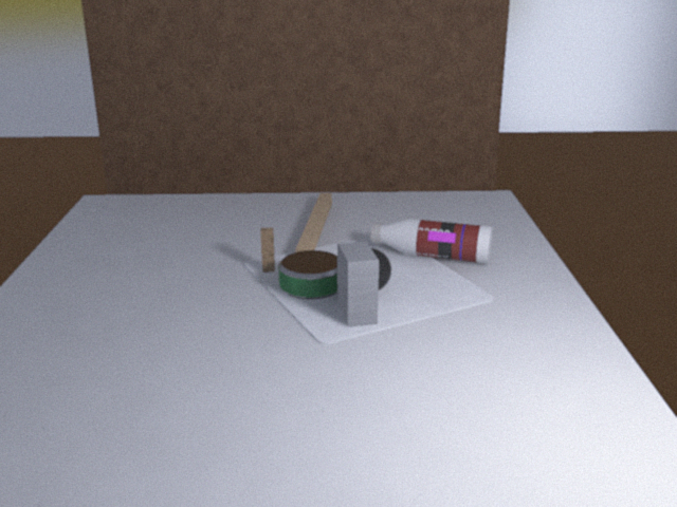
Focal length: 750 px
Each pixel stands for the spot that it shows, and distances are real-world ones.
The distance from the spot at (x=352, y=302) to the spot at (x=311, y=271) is 9.3 centimetres.
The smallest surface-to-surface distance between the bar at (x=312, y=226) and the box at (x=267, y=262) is 3.7 centimetres.
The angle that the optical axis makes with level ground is 23°.
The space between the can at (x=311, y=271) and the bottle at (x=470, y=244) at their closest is 9.2 centimetres.
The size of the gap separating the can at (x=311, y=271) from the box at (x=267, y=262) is 2.5 centimetres.
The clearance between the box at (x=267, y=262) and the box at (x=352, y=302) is 13.0 centimetres.
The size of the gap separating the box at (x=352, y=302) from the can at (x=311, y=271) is 2.2 centimetres.
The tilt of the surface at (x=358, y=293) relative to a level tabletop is 90°.
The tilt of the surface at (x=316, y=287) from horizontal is 90°.
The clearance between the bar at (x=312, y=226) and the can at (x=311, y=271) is 3.4 centimetres.
